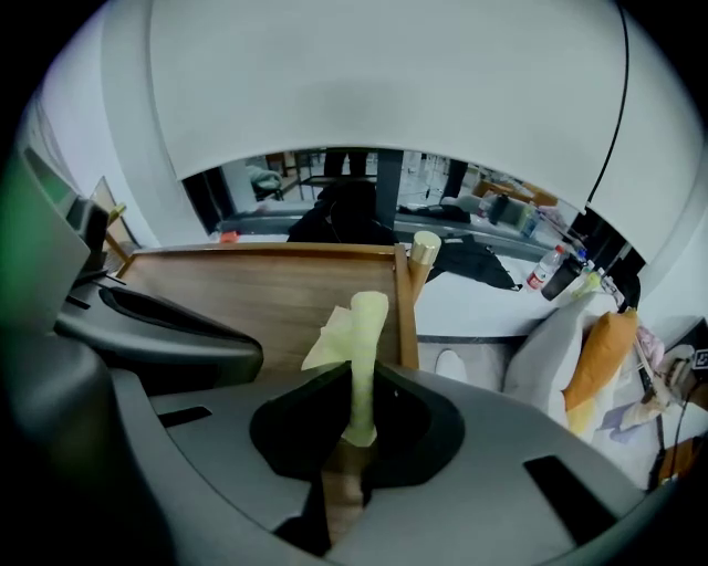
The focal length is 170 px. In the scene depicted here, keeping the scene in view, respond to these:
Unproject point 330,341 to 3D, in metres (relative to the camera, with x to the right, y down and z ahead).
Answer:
(-0.026, 0.050, 0.132)

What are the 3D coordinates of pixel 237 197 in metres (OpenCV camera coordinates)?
(-0.768, -0.513, 0.830)

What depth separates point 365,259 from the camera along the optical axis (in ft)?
0.591

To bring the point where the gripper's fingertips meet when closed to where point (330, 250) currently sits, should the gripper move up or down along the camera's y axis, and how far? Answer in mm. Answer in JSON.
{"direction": "up", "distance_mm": 86}

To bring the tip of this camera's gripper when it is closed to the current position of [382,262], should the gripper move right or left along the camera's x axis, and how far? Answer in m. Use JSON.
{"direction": "right", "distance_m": 0.029}

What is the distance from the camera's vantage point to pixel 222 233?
2.337ft

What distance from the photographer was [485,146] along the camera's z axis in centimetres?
30.9

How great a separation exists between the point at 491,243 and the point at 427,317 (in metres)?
0.454

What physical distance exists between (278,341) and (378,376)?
0.089 metres

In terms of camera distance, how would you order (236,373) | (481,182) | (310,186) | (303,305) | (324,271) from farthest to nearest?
(310,186) → (481,182) → (324,271) → (303,305) → (236,373)

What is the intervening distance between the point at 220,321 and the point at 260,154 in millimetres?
518

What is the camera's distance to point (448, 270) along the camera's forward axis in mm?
565

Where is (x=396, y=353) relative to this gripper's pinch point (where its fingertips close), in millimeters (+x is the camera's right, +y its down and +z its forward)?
(34, 2, 13)

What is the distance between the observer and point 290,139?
360mm

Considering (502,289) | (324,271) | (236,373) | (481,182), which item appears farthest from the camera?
(481,182)

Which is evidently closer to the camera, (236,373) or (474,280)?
(236,373)

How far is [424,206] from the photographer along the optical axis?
81.1 cm

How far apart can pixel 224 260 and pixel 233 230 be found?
75.1 cm

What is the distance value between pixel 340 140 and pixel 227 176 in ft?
2.701

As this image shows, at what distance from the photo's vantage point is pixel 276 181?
1.175 meters

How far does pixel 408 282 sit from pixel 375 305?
50mm

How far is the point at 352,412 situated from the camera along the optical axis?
93 mm

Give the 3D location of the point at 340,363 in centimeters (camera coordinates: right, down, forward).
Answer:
(-1.4, 5.4, 10.2)

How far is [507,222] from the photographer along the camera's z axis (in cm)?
85.8

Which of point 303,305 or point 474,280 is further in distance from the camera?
point 474,280

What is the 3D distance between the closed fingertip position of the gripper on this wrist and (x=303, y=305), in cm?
6.9

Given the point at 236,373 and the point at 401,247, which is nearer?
the point at 236,373
